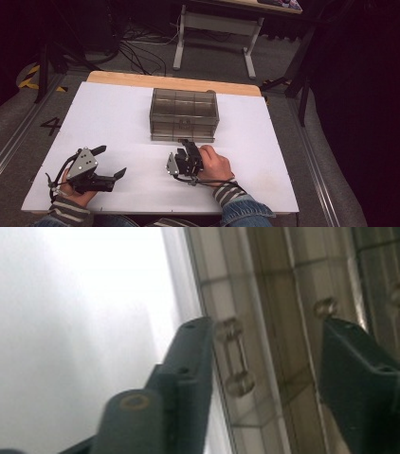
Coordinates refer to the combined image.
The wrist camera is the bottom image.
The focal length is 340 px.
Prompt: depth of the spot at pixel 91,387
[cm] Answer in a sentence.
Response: From the lens, the spot at pixel 91,387 is about 12 cm away.

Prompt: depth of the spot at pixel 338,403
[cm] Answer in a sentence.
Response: From the lens, the spot at pixel 338,403 is about 8 cm away.

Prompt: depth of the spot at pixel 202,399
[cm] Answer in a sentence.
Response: From the lens, the spot at pixel 202,399 is about 8 cm away.

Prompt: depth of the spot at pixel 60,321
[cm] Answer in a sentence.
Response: From the lens, the spot at pixel 60,321 is about 11 cm away.

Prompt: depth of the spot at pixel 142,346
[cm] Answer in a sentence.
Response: From the lens, the spot at pixel 142,346 is about 14 cm away.

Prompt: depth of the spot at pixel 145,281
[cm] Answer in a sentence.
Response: From the lens, the spot at pixel 145,281 is about 14 cm away.

